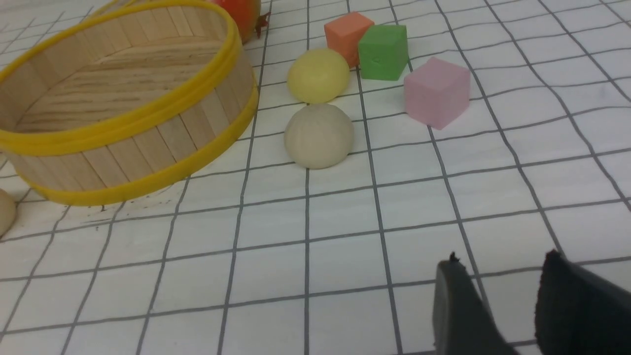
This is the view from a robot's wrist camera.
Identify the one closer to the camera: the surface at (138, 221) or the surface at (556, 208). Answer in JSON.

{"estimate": "surface at (556, 208)"}

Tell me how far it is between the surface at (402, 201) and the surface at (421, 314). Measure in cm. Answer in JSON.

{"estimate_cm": 8.0}

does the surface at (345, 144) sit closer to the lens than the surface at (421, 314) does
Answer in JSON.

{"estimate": false}

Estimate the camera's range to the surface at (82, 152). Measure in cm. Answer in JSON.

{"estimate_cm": 30.6}

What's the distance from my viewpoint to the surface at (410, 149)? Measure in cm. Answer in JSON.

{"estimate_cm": 32.5}

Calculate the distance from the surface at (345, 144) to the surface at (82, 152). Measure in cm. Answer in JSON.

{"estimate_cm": 18.1}

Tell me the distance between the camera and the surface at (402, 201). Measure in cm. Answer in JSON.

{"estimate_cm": 29.1}

